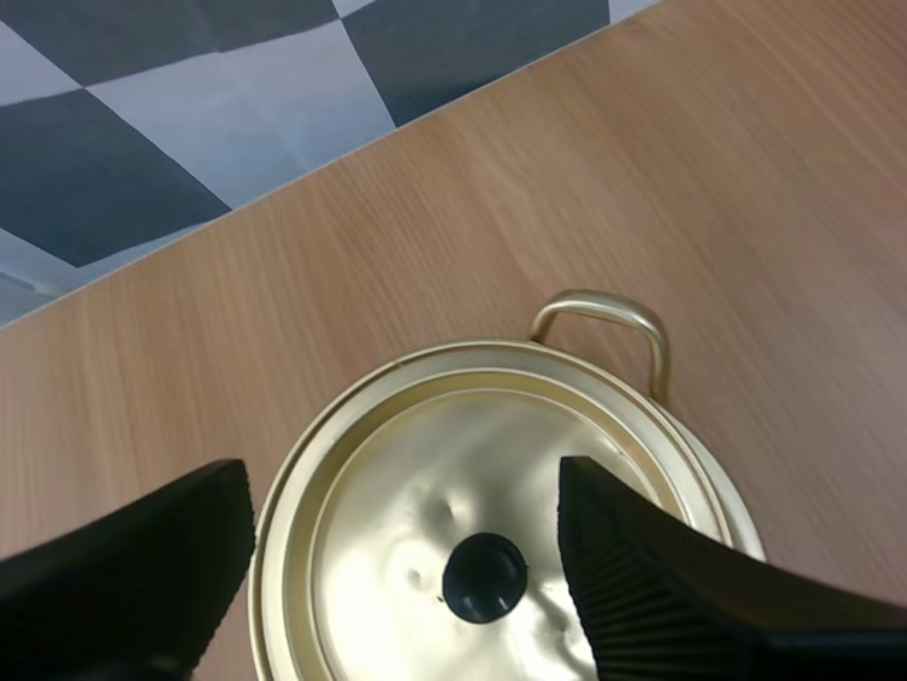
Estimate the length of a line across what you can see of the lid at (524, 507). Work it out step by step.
Physical size: about 18.2 cm
Opposite edges: (248, 615), (700, 440)
Size in the image = sqrt((700 - 248)^2 + (615 - 440)^2) = 485 px
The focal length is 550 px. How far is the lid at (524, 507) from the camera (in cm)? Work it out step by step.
Depth = focal length * physical size / size in the image = 550 * 18.2 / 485 = 20.6 cm
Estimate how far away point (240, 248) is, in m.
0.363
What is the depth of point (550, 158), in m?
0.334
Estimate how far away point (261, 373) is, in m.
0.330
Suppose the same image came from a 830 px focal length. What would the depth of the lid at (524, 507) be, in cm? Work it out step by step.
Depth = focal length * physical size / size in the image = 830 * 18.2 / 485 = 31.1 cm
